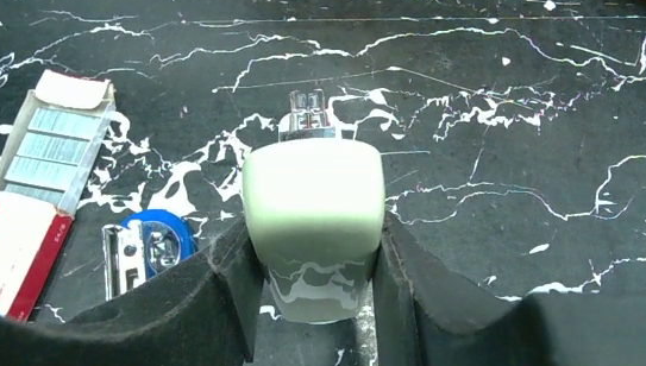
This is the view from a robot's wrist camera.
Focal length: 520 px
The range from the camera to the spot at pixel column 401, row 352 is 0.09 metres.
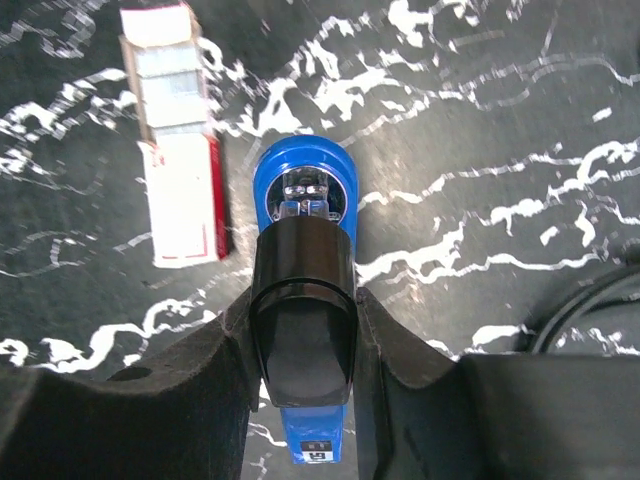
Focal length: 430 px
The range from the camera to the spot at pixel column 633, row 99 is 0.22 metres.
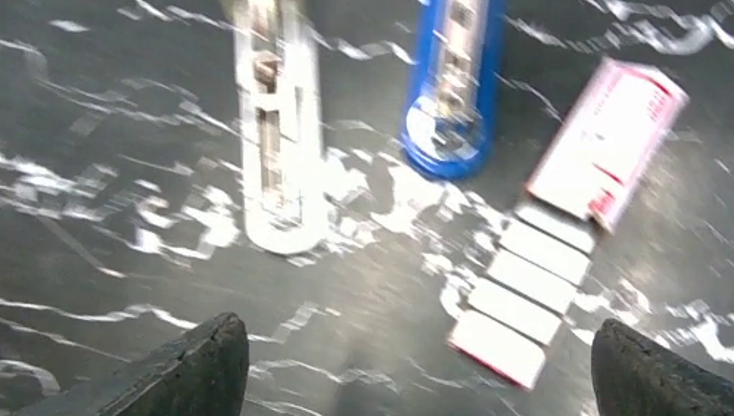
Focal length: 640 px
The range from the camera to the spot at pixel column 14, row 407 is 0.27 metres.
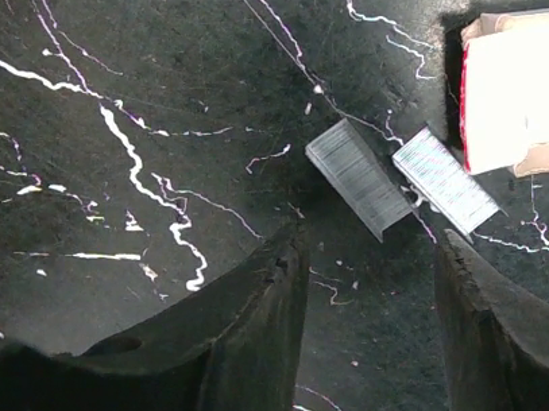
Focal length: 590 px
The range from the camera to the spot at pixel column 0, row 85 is 0.15 metres.
